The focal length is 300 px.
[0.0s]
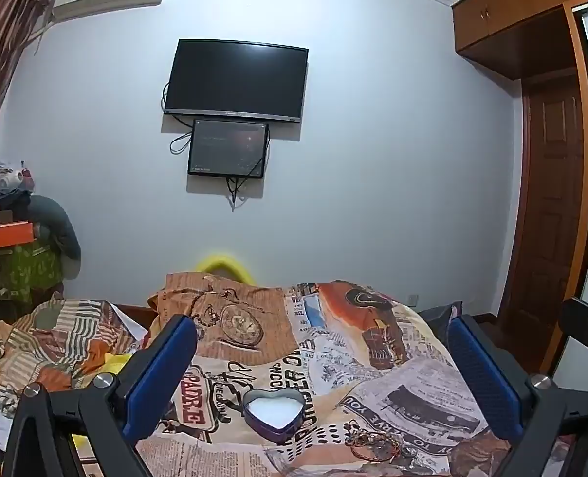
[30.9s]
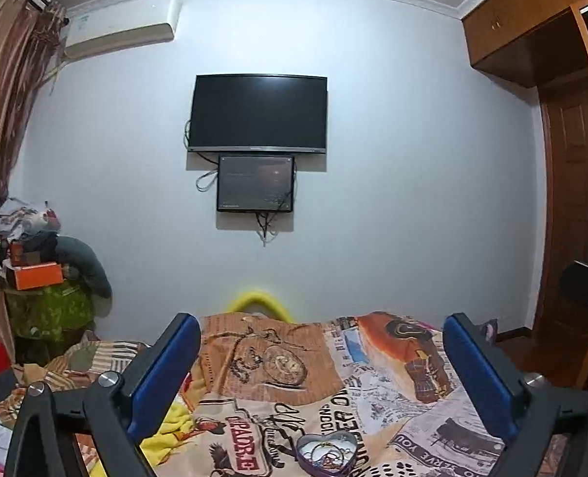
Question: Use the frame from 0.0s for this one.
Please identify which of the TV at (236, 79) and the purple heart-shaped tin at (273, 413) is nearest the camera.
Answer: the purple heart-shaped tin

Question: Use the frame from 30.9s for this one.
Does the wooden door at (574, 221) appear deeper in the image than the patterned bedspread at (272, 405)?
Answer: yes

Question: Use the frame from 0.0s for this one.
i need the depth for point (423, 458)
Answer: approx. 0.28 meters

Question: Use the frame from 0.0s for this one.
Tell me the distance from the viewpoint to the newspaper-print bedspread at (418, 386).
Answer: approx. 0.48 meters

